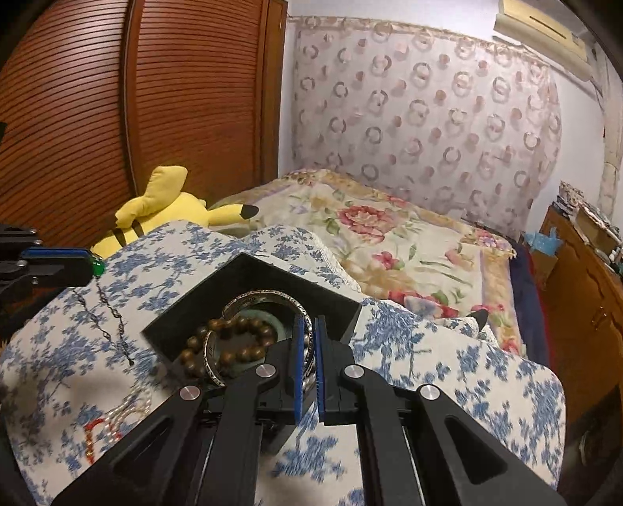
I wonder if the surface at (241, 245) is further away from the camera than the surface at (308, 300).
[1] Yes
[2] No
[1]
Measured from the camera, is the surface at (348, 188) farther than the surface at (347, 71)?
[1] Yes
[2] No
[2]
Calculate the distance from the surface at (348, 188) to the surface at (347, 71).
[1] 2.16 m
[2] 0.63 m
[3] 3.99 m
[4] 1.17 m
[4]
closer one? the surface at (395, 88) / the surface at (484, 376)
[1] the surface at (484, 376)
[2] the surface at (395, 88)
[1]
